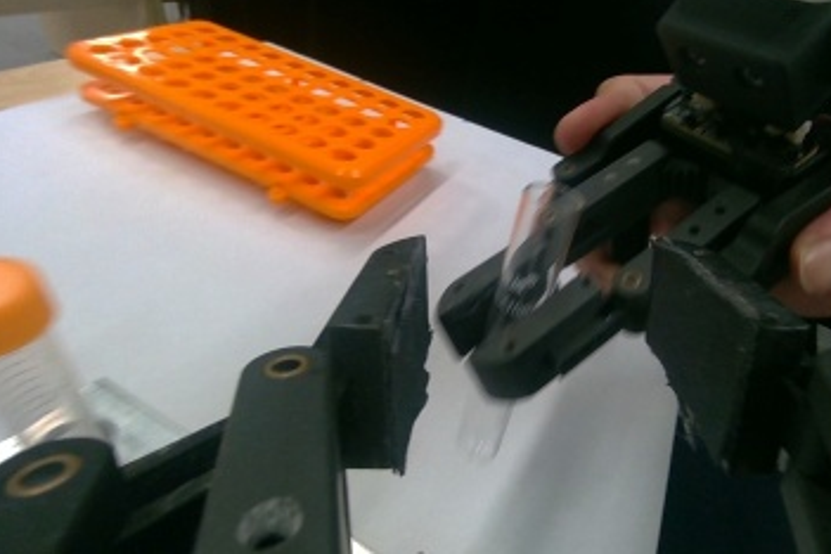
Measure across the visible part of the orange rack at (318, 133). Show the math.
Actual size ≈ 24.7 cm
Edge pixels: (75, 43), (407, 176)
Size in pixels = √((407 − 75)² + (176 − 43)²) = 358 px
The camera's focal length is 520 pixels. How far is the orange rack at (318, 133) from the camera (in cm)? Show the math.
Distance = focal length × actual size ÷ size in pixels = 520 × 24.7 ÷ 358 = 35.9 cm
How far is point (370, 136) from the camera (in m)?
0.349
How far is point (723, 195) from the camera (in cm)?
15.2
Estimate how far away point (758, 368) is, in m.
0.074
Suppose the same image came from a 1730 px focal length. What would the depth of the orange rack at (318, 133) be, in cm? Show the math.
Distance = focal length × actual size ÷ size in pixels = 1730 × 24.7 ÷ 358 = 119.4 cm
